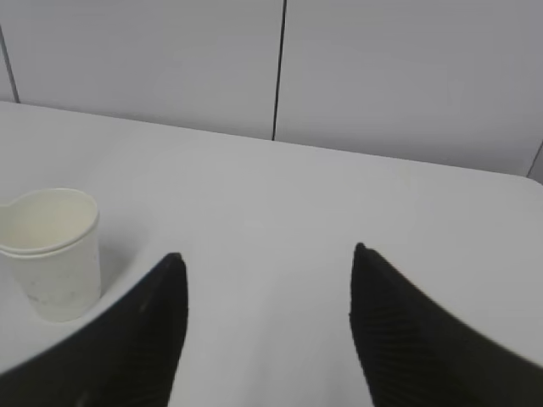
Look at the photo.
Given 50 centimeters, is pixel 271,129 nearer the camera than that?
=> no
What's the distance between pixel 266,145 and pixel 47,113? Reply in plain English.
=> Pixel 47,113 lies at a distance from pixel 266,145 of about 33.4 centimeters.
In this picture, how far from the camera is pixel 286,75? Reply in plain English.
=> In this image, the depth of pixel 286,75 is roughly 57.8 centimeters.
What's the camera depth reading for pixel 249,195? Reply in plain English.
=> Relative to the camera, pixel 249,195 sits at a depth of 50.3 centimeters.
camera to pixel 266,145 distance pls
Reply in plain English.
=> From the viewpoint of this photo, pixel 266,145 is 60.8 centimeters away.
